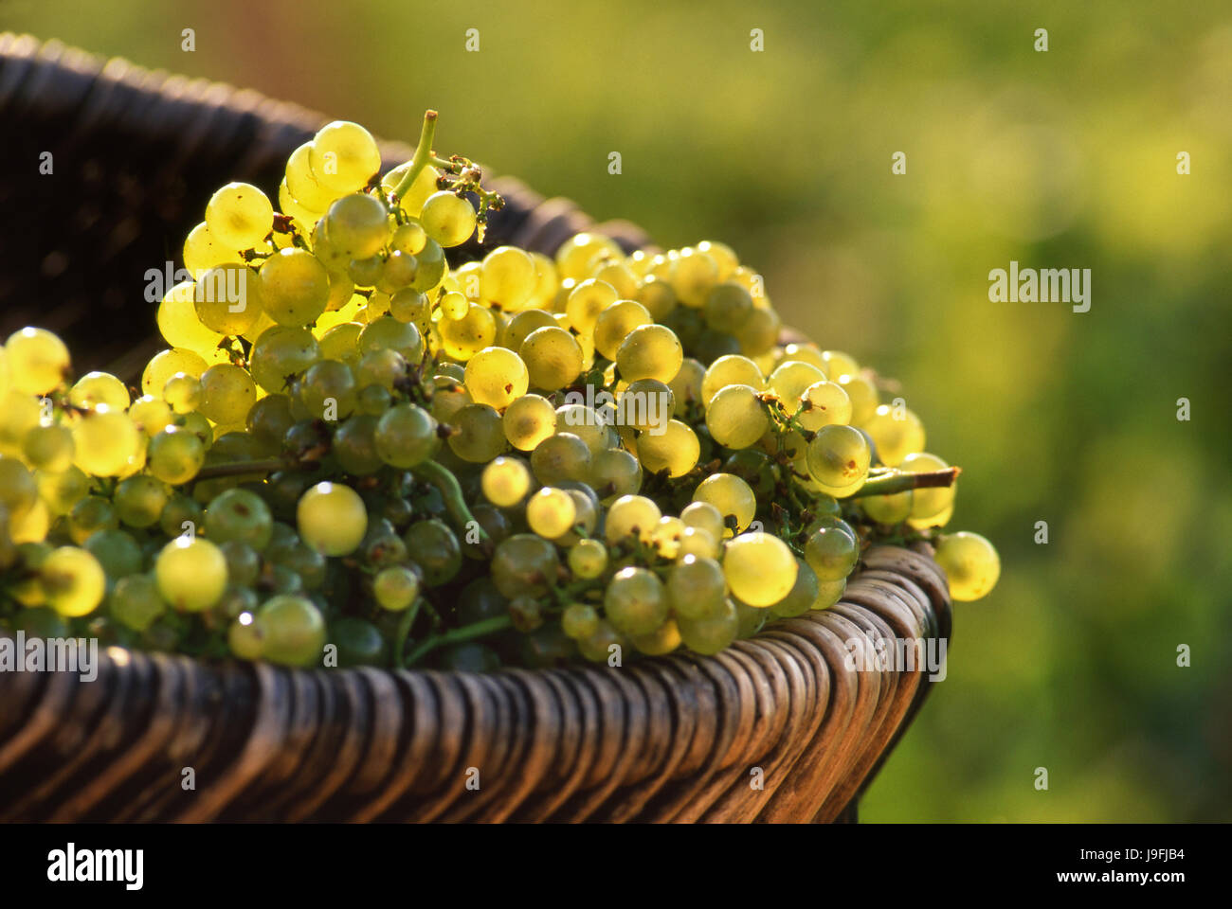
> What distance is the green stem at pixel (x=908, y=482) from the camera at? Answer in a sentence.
The camera is separated from the green stem at pixel (x=908, y=482) by 37.8 cm.
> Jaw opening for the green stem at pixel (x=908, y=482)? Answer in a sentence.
The real width of the green stem at pixel (x=908, y=482) is roughly 0.3 cm.
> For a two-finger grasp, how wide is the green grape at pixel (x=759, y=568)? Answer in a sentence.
The green grape at pixel (x=759, y=568) is roughly 1.4 cm across.
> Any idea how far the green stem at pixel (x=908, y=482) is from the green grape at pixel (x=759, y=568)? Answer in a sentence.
The straight-line distance between the green stem at pixel (x=908, y=482) and the green grape at pixel (x=759, y=568) is 6.1 cm.
